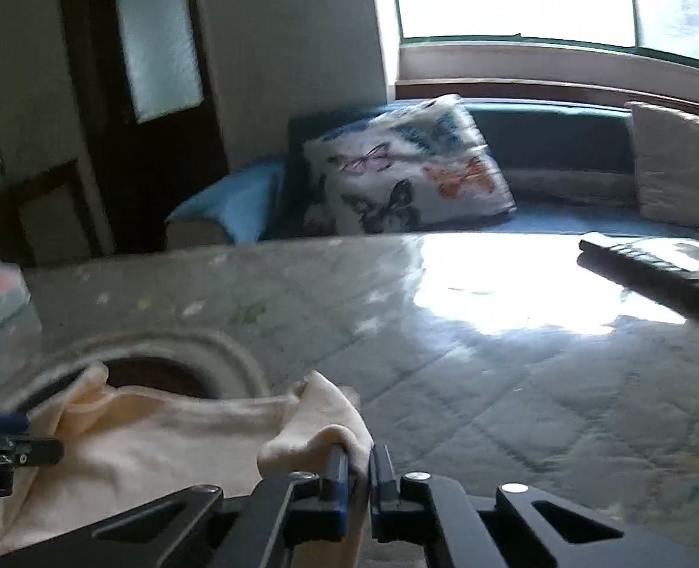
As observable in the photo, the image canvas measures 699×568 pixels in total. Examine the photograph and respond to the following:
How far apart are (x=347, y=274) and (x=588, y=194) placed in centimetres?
150.7

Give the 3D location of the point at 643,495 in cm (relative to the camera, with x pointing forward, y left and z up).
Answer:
(16.8, -14.7, -9.9)

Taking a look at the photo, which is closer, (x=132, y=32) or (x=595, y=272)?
(x=595, y=272)

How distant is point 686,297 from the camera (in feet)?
1.031

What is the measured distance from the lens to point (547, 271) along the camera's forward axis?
386 mm

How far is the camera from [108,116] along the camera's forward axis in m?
2.195

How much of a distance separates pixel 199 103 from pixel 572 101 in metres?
1.839

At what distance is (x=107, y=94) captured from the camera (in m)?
2.163

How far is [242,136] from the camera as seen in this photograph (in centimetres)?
195.1

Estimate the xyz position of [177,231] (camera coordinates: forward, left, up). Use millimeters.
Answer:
(1270, 513, 169)

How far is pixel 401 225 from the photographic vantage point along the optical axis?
1.396 m

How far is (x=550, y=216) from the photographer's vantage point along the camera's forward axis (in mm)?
1429

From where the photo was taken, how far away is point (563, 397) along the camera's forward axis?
9.53 inches

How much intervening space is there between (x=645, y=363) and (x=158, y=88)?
274.8 cm

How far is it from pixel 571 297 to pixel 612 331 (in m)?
0.057

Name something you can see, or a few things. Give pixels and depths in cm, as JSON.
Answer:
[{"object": "remote control", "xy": [651, 280], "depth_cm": 34.4}]

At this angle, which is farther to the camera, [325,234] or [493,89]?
[493,89]

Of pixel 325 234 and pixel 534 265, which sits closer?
pixel 534 265
